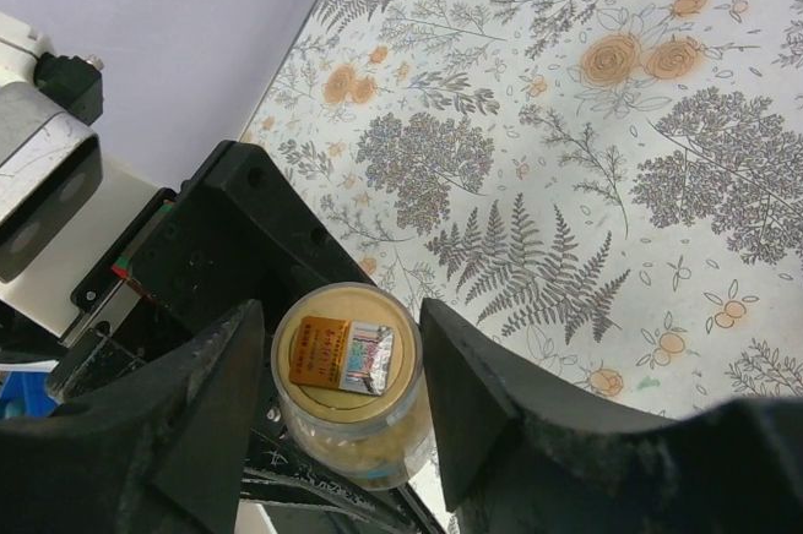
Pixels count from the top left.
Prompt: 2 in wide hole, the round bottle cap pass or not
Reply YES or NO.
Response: YES

